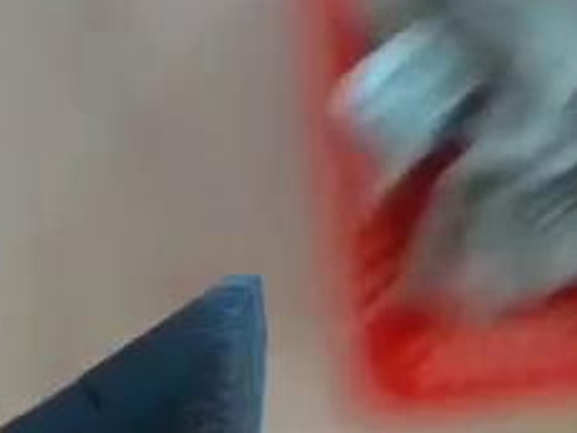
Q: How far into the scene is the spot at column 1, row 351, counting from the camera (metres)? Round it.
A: 0.23 m
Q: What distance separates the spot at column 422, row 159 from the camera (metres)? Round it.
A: 0.21 m
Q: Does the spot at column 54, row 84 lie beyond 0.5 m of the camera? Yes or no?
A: No
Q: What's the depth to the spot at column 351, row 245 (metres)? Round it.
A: 0.22 m
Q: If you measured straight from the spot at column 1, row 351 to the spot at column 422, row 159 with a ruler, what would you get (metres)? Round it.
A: 0.12 m
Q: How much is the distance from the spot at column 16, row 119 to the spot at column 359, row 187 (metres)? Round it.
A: 0.10 m
